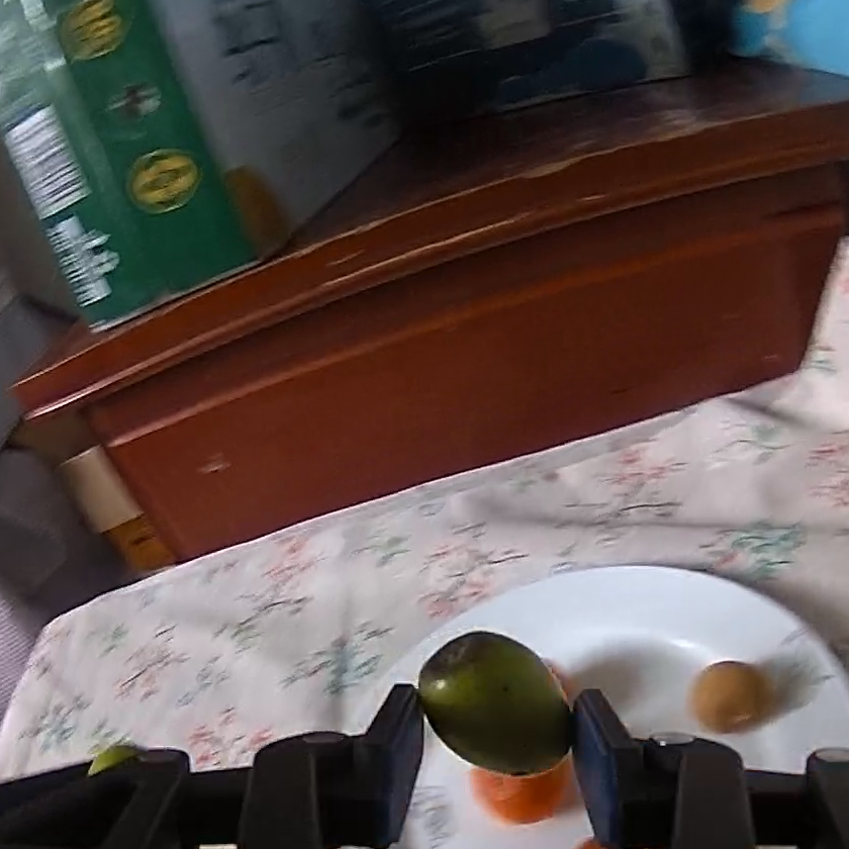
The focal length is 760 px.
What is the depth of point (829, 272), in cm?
35.3
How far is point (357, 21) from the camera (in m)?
0.487
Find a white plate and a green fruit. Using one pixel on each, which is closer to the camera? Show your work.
White plate: at (630, 631), depth ≈ 31.3 cm
Green fruit: at (494, 703), depth ≈ 13.6 cm
Depths: 13.6 < 31.3
Closer to the camera: green fruit
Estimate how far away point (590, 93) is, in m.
0.480
